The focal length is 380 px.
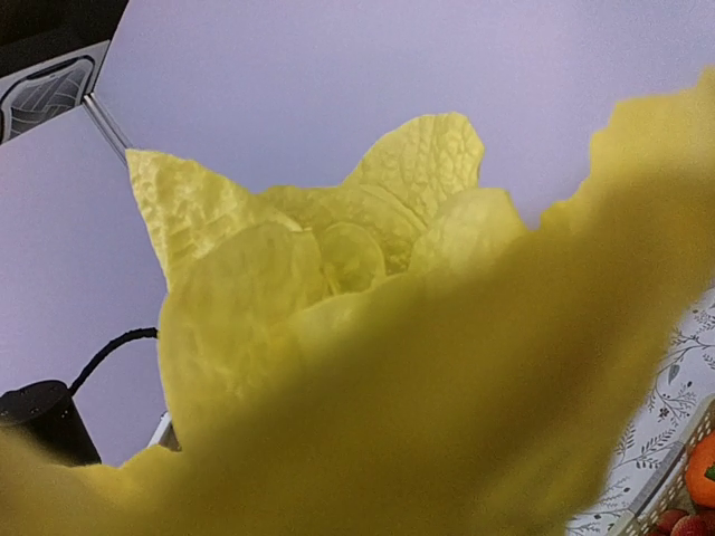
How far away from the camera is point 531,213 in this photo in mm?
510

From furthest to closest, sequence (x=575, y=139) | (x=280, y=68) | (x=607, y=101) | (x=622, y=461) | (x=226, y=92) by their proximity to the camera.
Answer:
(x=226, y=92) → (x=280, y=68) → (x=575, y=139) → (x=607, y=101) → (x=622, y=461)

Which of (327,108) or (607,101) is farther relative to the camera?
(327,108)

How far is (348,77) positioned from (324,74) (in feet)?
0.123

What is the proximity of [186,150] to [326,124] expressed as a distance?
33.2cm

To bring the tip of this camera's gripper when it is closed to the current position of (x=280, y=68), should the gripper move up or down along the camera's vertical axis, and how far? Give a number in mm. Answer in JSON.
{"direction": "up", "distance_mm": 355}

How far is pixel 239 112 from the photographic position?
596 mm

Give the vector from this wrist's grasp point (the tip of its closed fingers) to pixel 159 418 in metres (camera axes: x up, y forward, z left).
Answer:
(-0.244, 0.540, 0.390)

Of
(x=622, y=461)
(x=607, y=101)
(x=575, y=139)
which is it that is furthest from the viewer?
(x=575, y=139)

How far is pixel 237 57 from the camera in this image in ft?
1.748

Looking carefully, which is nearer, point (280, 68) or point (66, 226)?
point (280, 68)

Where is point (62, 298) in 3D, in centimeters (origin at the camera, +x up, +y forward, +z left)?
(-6.1, 56.4, 55.7)

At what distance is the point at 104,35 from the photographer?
1780 mm

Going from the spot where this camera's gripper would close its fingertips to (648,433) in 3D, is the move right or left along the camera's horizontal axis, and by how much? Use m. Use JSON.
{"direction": "right", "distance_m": 0.342}

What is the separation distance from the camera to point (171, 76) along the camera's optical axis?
0.597m

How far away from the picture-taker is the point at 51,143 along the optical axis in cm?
61.2

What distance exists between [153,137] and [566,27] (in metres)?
0.779

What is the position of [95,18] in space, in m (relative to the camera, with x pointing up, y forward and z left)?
(1.610, 1.693, 1.710)

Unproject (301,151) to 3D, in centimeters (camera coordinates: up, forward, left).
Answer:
(18.8, 60.0, 9.4)

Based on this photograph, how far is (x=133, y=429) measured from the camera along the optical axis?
1.929ft

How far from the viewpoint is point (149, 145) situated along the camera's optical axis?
0.724 metres

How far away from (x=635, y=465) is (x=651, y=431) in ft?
0.154

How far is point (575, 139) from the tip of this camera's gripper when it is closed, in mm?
483

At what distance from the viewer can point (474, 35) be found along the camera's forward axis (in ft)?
1.310

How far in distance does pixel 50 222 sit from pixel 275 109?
504 mm

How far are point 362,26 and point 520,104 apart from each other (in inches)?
9.16
